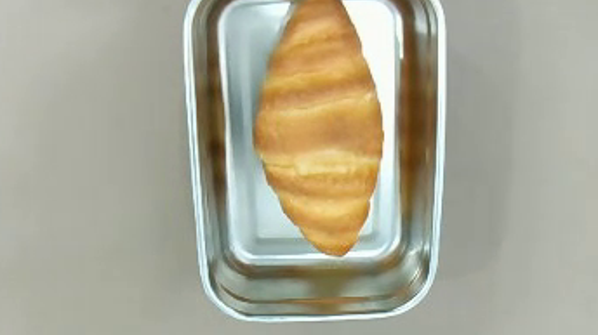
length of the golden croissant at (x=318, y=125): 0.12 m.
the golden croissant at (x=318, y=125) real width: 0.06 m.
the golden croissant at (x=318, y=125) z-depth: 0.31 m.
